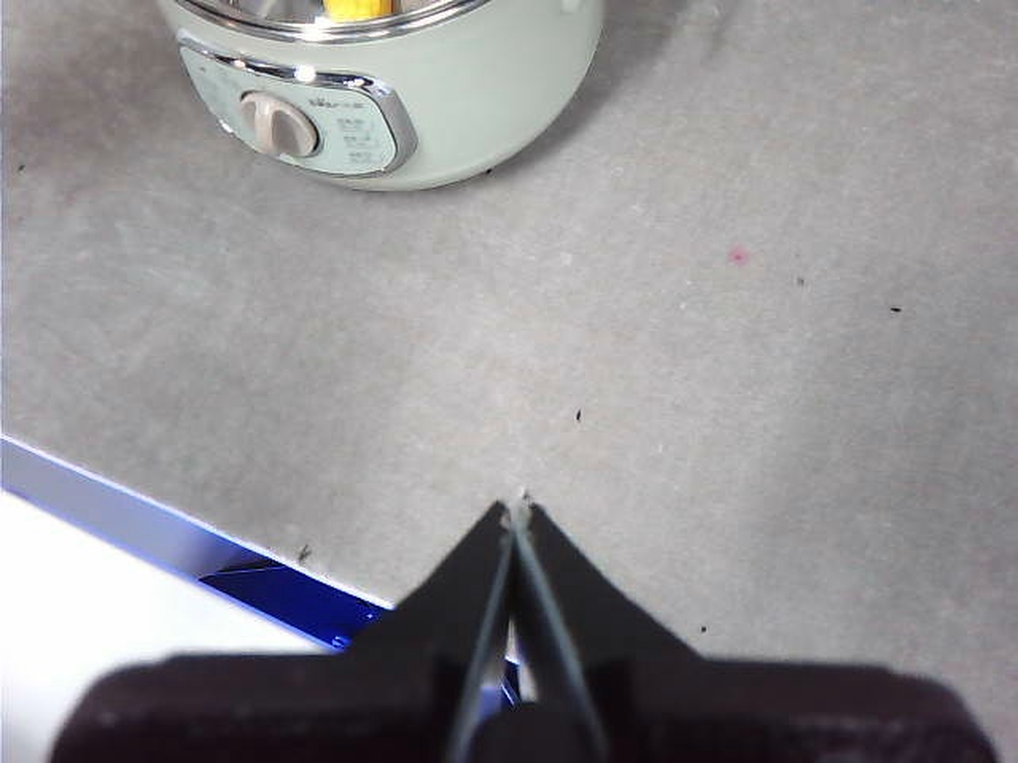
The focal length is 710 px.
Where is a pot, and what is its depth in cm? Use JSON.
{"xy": [476, 94], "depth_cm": 36.1}
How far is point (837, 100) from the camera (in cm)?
44.2
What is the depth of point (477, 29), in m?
0.329
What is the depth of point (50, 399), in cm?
41.0
